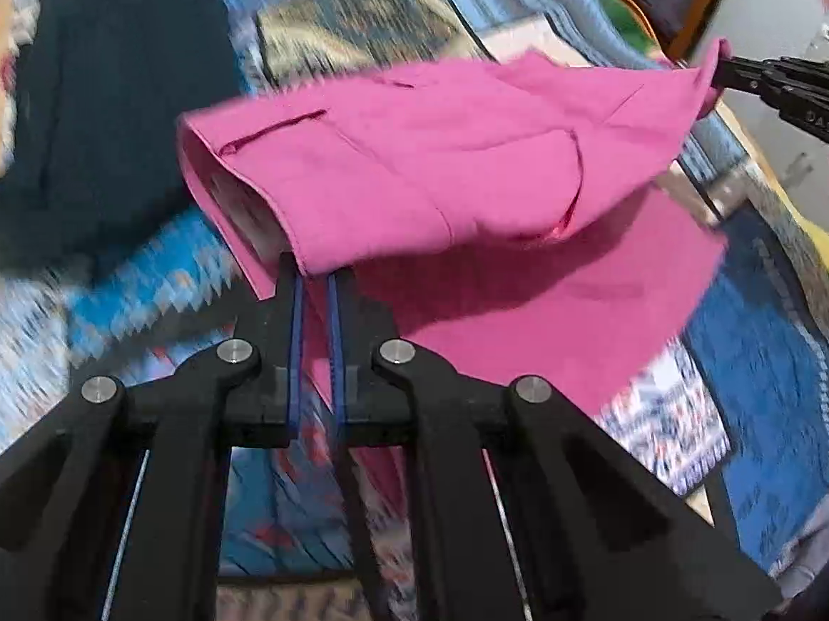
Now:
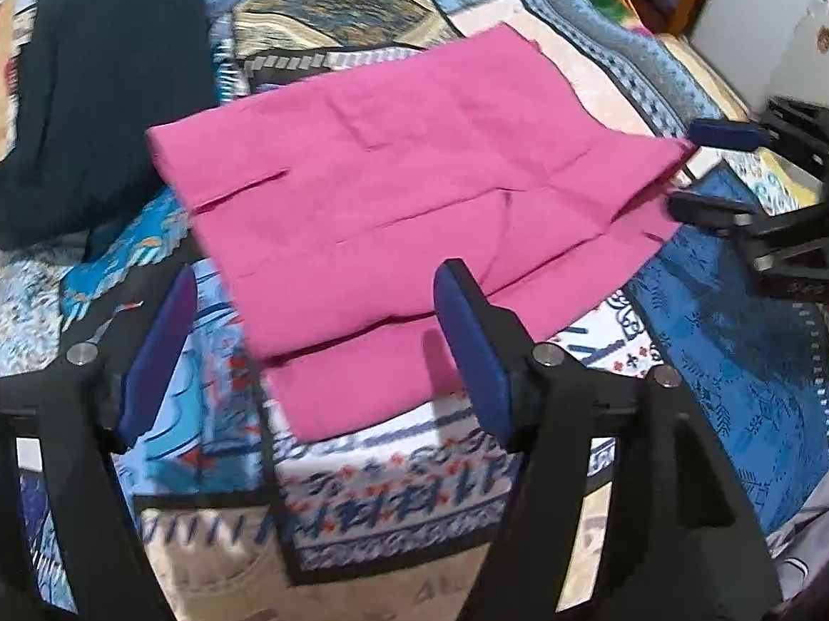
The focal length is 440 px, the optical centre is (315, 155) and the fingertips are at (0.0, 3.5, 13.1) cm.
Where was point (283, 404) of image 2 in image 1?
[374, 478]
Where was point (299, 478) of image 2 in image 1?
[393, 548]
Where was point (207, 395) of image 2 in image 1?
[277, 468]
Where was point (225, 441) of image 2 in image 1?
[303, 516]
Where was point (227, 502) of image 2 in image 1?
[310, 578]
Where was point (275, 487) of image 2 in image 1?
[369, 558]
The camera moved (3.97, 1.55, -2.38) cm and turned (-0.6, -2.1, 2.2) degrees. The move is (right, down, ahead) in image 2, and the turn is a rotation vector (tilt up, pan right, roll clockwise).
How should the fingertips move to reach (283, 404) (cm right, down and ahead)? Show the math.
Match in image 1: (374, 478)
Lens distortion: too large to triangulate
Estimated depth: about 14.0 cm
Right of the camera: about -1.1 cm
Down from the camera: about 9.0 cm
Offset = (right, down, depth) - fingertips = (-1.1, 9.0, 14.0) - (0.0, 3.5, 13.1) = (-1.1, 5.5, 0.9) cm
If I closed now, would that point be between the fingertips? no
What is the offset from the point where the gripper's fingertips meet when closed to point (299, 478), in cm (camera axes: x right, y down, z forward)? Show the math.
Match in image 1: (393, 548)
Lens distortion: too large to triangulate
Estimated depth: about 12.3 cm
Right of the camera: about -0.5 cm
Down from the camera: about 11.3 cm
Offset = (right, down, depth) - fingertips = (-0.5, 11.3, 12.3) - (0.0, 3.5, 13.1) = (-0.5, 7.8, -0.8) cm
If I closed now, would that point be between the fingertips? no
